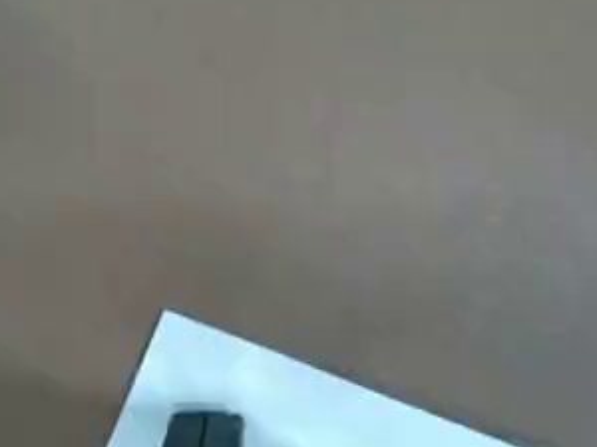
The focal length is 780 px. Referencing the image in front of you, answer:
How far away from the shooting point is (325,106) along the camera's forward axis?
6.14 inches

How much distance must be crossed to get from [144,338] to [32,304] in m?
0.02

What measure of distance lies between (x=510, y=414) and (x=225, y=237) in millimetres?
74

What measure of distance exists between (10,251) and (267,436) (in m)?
0.06

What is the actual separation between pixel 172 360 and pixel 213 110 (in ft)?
0.17

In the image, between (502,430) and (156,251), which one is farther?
(502,430)

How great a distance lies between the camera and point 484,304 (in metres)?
0.17

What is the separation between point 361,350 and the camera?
0.16 m

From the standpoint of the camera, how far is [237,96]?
152 mm

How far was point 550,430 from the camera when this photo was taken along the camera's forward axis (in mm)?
175

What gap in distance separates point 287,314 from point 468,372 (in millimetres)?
42

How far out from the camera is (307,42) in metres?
0.15

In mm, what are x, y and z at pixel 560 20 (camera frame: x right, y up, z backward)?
(55, 43, -165)

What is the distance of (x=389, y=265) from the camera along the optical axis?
16.3 centimetres

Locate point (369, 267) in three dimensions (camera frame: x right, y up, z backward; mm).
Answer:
(14, -9, -162)

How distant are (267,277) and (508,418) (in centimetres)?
6.3

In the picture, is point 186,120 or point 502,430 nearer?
point 186,120

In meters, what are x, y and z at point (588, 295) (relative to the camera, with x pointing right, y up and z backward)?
(0.063, -0.016, -0.173)

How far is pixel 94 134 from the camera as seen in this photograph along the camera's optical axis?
14.7cm

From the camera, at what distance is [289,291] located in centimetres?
15.9
